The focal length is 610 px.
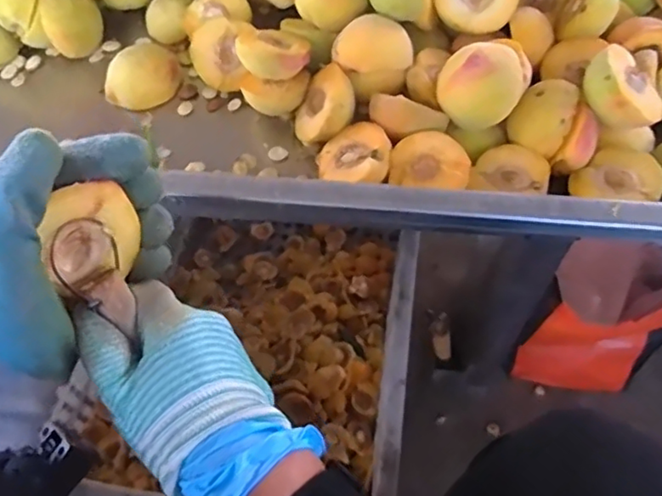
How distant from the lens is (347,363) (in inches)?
25.50

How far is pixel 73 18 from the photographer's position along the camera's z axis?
1.708 ft

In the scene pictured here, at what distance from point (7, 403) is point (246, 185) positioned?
0.196 meters

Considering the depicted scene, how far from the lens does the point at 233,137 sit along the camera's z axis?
19.84 inches

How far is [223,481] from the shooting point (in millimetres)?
279

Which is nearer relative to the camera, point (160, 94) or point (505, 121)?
point (505, 121)

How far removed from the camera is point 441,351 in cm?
74.3

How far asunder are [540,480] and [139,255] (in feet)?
0.839

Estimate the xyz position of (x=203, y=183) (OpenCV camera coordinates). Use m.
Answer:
(-0.087, -0.044, 0.413)

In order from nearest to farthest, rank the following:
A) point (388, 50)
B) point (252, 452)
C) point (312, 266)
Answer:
1. point (252, 452)
2. point (388, 50)
3. point (312, 266)

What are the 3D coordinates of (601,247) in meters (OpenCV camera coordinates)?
(0.309, 0.000, 0.688)

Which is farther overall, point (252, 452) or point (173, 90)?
point (173, 90)

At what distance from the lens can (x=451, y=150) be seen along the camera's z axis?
435 mm

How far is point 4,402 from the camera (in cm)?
28.4

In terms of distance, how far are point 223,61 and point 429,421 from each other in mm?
513

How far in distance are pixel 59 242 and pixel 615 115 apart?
1.185 ft

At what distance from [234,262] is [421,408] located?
13.26 inches

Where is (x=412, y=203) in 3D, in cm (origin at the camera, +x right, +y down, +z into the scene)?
(5.3, -2.9, 39.4)

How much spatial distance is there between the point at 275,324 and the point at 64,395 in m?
0.231

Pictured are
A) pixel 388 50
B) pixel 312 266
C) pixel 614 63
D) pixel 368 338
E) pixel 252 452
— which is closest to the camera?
pixel 252 452

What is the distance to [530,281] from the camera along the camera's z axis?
0.534m

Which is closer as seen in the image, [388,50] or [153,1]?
[388,50]

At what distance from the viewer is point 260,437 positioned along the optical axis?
0.294 meters
